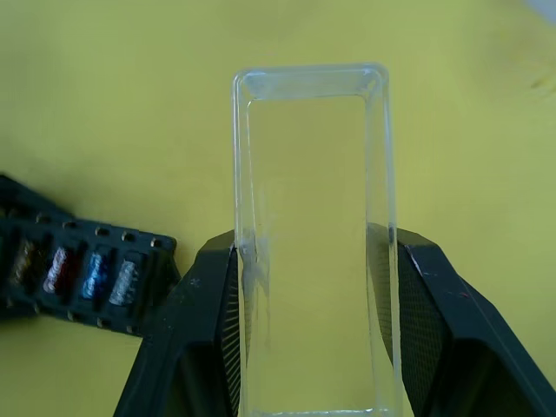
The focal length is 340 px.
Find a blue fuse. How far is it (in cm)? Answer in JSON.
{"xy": [97, 271], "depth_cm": 15.6}
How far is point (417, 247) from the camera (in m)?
0.076
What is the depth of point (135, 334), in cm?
16.1
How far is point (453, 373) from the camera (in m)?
0.061
